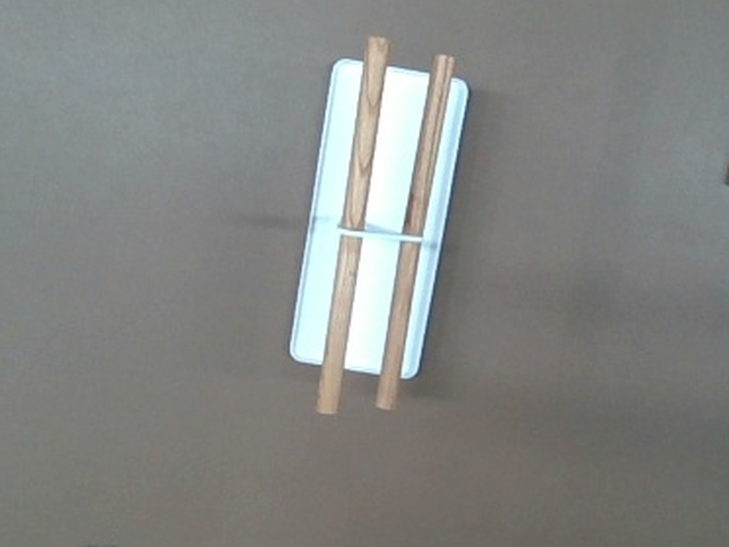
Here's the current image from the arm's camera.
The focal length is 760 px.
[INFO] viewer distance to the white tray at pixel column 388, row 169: 56 cm
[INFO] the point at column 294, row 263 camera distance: 62 cm
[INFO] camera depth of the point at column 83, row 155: 62 cm
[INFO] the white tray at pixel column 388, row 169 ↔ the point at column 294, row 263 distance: 12 cm
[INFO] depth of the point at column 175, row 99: 61 cm
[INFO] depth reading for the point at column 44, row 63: 61 cm
